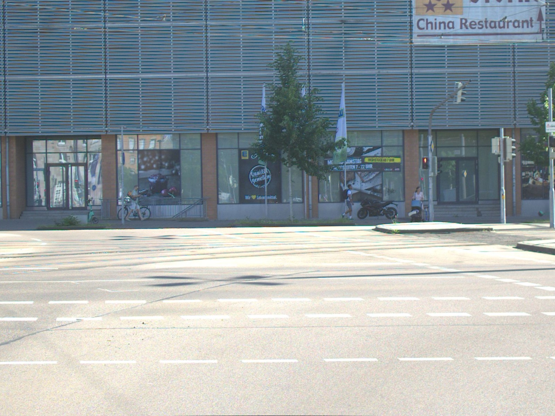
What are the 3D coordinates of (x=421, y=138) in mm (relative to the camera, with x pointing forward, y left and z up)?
(62865, -7595, 3675)

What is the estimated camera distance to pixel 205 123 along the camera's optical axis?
2463 inches

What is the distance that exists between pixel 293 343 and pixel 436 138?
2143 inches

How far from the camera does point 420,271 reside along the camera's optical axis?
19.8 meters

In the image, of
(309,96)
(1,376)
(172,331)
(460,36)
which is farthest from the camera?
(460,36)

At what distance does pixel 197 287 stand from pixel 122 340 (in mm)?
5066

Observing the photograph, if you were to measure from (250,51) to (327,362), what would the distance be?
5290 centimetres

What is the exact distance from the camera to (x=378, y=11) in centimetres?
6226

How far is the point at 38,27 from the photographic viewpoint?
62774 mm

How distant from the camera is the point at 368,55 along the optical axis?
62.3 m

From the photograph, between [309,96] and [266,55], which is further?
[266,55]

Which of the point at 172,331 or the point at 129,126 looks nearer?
the point at 172,331

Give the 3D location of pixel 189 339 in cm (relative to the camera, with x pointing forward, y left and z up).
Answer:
(1157, 85, -127)

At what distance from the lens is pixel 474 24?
62.0 m

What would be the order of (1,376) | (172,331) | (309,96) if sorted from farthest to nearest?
(309,96), (172,331), (1,376)

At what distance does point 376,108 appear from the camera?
6245 cm

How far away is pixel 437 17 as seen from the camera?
6212 cm

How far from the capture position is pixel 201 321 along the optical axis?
13051 millimetres

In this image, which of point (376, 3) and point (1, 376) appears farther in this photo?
point (376, 3)

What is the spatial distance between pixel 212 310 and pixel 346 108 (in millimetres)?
49054

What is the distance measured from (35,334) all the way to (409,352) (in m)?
3.81

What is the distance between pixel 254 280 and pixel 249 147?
45.4m

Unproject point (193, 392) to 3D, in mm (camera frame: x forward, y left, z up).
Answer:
(8862, 624, -1368)
